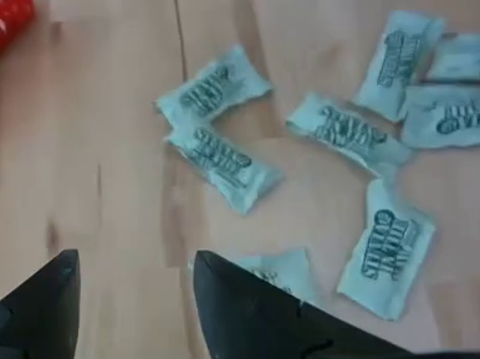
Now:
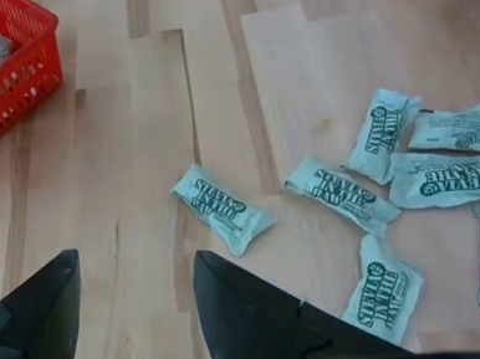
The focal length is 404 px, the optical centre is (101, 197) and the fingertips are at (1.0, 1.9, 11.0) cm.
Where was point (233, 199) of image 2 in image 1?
[238, 153]
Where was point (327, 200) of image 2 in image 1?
[332, 142]
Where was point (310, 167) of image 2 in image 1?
[314, 104]
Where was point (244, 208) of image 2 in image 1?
[249, 162]
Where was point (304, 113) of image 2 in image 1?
[309, 40]
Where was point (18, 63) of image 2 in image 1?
out of view
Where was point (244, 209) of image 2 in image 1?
[249, 163]
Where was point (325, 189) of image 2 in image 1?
[330, 129]
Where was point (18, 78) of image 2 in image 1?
out of view
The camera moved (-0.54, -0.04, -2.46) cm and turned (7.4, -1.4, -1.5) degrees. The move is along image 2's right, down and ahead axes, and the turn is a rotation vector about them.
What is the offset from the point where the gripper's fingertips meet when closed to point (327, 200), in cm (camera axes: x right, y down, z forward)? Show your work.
Match in image 1: (332, 142)
Lens distortion: small
Corrected for the turn = (332, 142) rotated by (-7.4, 1.4, 1.5) degrees = (344, 200)
Parallax in x = 344 - 327 = 17 px
Pixels from centre = 344 - 101 = 243 px
Depth = (focal length · move right - pixels from centre · move ahead) / parallax = (404 · (-0.54) - 243 · (-2.46)) / 17 = (-218.16 - (-597.78)) / 17 = 379.62 / 17 = 22.3 cm
Right of the camera = (x - centre x) · depth / focal length = (327 - 101) · 22.3 / 404 = 12.5 cm
Down from the camera = (y - centre y) · depth / focal length = (200 - 197) · 22.3 / 404 = 0.2 cm
From the fingertips = (right, down, depth) - fingertips = (12.5, 0.2, 22.3) - (1.0, 1.9, 11.0) = (11.5, -1.7, 11.3) cm
Would closing now pinch that exact spot? no
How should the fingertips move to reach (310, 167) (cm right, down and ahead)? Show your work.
Match in image 1: (314, 104)
Lens distortion: small
Corrected for the turn = (314, 104) rotated by (-7.4, 1.4, 1.5) degrees = (324, 162)
Parallax in x = 324 - 310 = 14 px
Pixels from centre = 324 - 101 = 223 px
Depth = (focal length · move right - pixels from centre · move ahead) / parallax = (404 · (-0.54) - 223 · (-2.46)) / 14 = (-218.16 - (-548.58)) / 14 = 330.42 / 14 = 23.6 cm
Right of the camera = (x - centre x) · depth / focal length = (310 - 101) · 23.6 / 404 = 12.2 cm
Down from the camera = (y - centre y) · depth / focal length = (167 - 197) · 23.6 / 404 = -1.8 cm
From the fingertips = (right, down, depth) - fingertips = (12.2, -1.8, 23.6) - (1.0, 1.9, 11.0) = (11.2, -3.7, 12.6) cm
Would closing now pinch that exact spot? no
